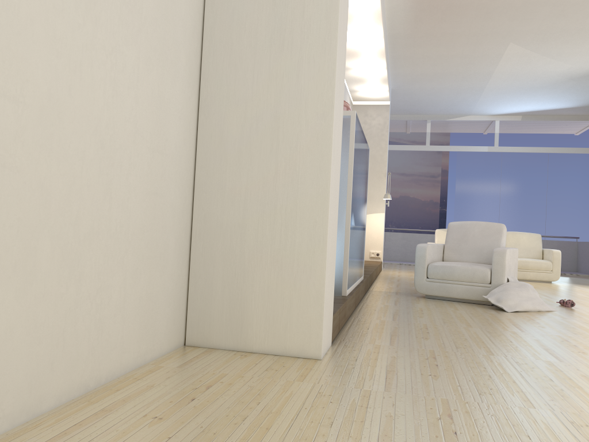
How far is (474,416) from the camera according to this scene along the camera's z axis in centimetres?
180

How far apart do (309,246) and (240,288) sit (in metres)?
0.41

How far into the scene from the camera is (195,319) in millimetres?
2639

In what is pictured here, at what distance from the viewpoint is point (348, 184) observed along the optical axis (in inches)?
151

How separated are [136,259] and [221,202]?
63 centimetres

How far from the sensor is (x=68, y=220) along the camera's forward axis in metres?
1.69

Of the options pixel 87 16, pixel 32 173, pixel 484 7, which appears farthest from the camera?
pixel 484 7

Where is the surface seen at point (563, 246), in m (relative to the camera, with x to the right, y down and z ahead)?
(6.04, 0.58, 11.46)

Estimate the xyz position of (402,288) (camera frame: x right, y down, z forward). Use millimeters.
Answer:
(1335, 837, 6314)

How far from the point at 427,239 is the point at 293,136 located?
11159 mm

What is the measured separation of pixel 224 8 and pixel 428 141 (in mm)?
10144

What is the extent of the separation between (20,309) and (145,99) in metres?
1.03

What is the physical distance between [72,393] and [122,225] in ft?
2.10

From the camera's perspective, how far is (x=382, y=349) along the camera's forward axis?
9.24 feet

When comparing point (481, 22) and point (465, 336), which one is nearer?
point (465, 336)

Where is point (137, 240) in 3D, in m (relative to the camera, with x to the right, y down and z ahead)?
(-0.66, 0.08, 2.14)

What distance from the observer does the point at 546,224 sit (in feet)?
37.9

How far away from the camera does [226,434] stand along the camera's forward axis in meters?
1.53

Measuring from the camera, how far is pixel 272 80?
2.60 metres

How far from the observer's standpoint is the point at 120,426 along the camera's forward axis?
155 cm

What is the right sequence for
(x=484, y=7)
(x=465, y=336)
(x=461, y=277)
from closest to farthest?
(x=465, y=336) → (x=461, y=277) → (x=484, y=7)

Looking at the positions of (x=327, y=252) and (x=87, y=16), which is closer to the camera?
(x=87, y=16)

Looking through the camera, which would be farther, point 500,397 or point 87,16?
point 500,397
